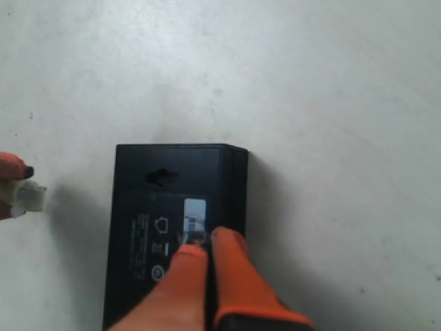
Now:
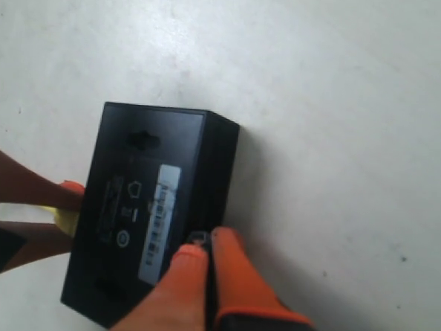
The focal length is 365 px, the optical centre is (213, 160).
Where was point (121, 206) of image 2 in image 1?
[148, 240]
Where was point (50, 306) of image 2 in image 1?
[62, 329]
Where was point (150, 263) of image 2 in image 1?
hidden
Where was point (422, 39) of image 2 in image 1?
[430, 96]
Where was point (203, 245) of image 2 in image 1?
on the gripper
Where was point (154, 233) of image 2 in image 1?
hidden
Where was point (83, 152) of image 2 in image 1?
[94, 177]
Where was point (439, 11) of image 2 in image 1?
out of view
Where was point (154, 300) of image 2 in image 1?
on the gripper
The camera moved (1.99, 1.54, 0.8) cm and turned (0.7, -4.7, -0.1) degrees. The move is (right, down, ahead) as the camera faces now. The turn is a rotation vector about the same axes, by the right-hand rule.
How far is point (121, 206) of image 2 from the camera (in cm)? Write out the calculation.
Same point in image 1: (148, 240)
Lens distortion: small
Without the rotation = (148, 240) rotated by (-0.7, 4.7, 0.1) degrees = (178, 244)
Parallax in x = 178 - 121 = 57 px
Pixels from centre = 178 - 213 = -35 px
Depth = (focal length * move right - pixels from centre * move ahead) / parallax = (365 * 1.99 - (-35) * 0.8) / 57 = (726.35 - (-28)) / 57 = 754.35 / 57 = 13.2 cm
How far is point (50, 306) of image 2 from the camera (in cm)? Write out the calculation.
Same point in image 1: (62, 329)
Lens distortion: small
Without the rotation = (62, 329) rotated by (-0.7, 4.7, 0.1) degrees = (95, 329)
Parallax in x = 95 - 50 = 45 px
Pixels from centre = 95 - 213 = -118 px
Depth = (focal length * move right - pixels from centre * move ahead) / parallax = (365 * 1.99 - (-118) * 0.8) / 45 = (726.35 - (-94.4)) / 45 = 820.75 / 45 = 18.2 cm
